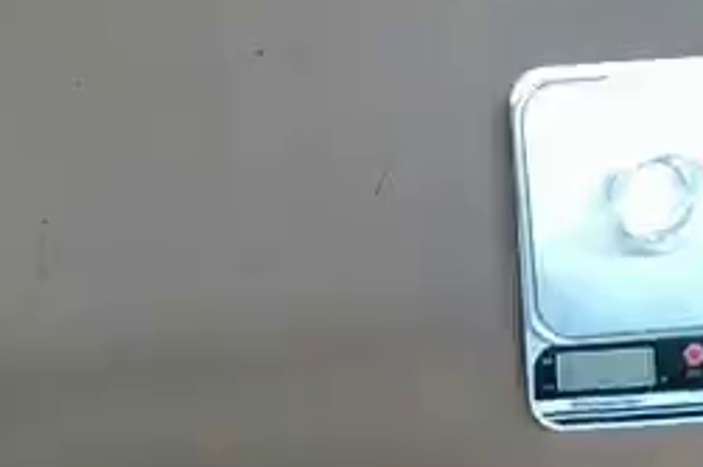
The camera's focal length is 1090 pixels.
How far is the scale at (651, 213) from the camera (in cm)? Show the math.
Actual size: about 20.2 cm
Edges: (641, 63), (661, 423)
Apparent size = sqrt((661 - 641)^2 + (423 - 63)^2) = 361 px
Depth = focal length * actual size / apparent size = 1090 * 20.2 / 361 = 61.0 cm
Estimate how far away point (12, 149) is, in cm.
60.7
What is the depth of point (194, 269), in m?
0.618
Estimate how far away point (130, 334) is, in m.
0.621
